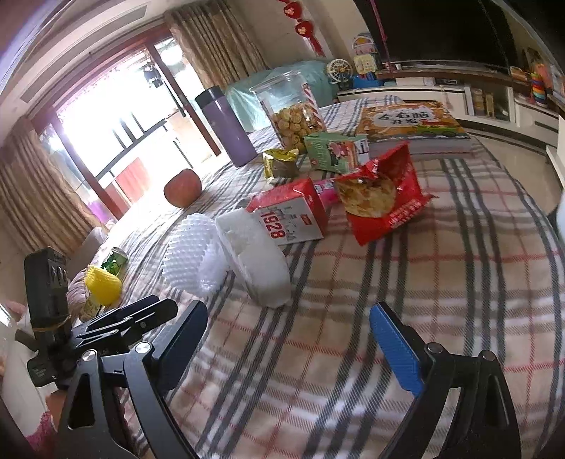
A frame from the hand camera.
Question: which is deeper the green can seen at [115, 263] or the open red snack bag seen at [383, 192]
A. the open red snack bag
B. the green can
Answer: B.

Question: Which one is deeper in the image, the book seen at [411, 124] or the purple flask seen at [230, 129]?
A. the purple flask
B. the book
Answer: A.

Question: Straight-line distance, the green carton seen at [334, 150] to the cookie jar seen at [295, 113]?
A. 6 inches
B. 3 inches
C. 10 inches
Answer: A.

Question: Please tell me the depth of the cookie jar seen at [295, 113] as seen from the camera.
A. 7 inches
B. 13 inches
Answer: B.

Question: How far does pixel [108, 324] lie from the point of view of this shot?
A. 7 inches
B. 4 inches
Answer: A.

Question: The tipped white paper cup seen at [256, 261] is how far from the camera?
A. 10 inches
B. 2 inches
C. 6 inches
D. 3 inches
Answer: C.

Question: Camera distance of the apple seen at [183, 192]?
A. 17 inches
B. 11 inches
Answer: A.

Question: how far the green can seen at [115, 263] from the purple flask seen at [230, 129]
A. 16 inches
B. 8 inches
Answer: A.

